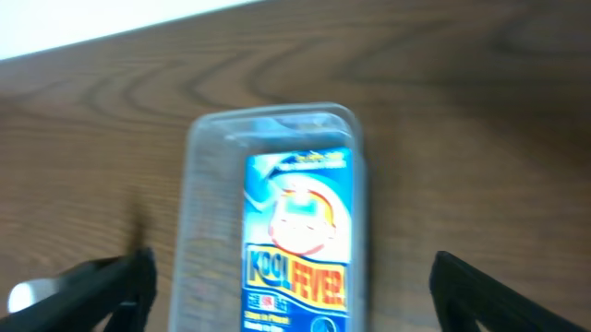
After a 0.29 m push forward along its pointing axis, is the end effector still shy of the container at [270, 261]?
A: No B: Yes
A

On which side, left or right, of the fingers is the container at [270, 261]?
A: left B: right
A

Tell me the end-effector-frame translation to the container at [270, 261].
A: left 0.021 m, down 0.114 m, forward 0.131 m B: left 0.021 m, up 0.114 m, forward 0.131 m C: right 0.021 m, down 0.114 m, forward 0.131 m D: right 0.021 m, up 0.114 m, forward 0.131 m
A

